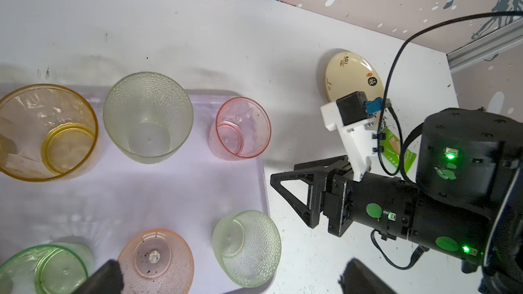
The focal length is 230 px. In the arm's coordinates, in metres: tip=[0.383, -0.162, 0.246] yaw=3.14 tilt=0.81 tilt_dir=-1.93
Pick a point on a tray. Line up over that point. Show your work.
Tray: at (153, 194)
Going straight down, the gripper lands at: (168, 229)
Gap right in the image: about -0.021 m
Gap up in the image: about 0.042 m
Image right, in the arm's axes = (cos(yaw), sin(yaw)) = (cos(3.14), sin(3.14)) = (-1.000, 0.002)
Image up, in the arm's axes = (-sin(yaw), cos(yaw)) = (-0.002, -1.000)
Move = gap right * image right + gap up * image up = -0.021 * (-1.000, 0.002) + 0.042 * (-0.002, -1.000) = (0.021, -0.042) m
Goal = tip + move = (0.383, -0.162) + (0.021, -0.042) = (0.404, -0.204) m
Length of the move = sqrt(0.021^2 + (-0.042)^2) = 0.047 m
Already lined up (within 0.02 m)? 0.047 >= 0.02, so no
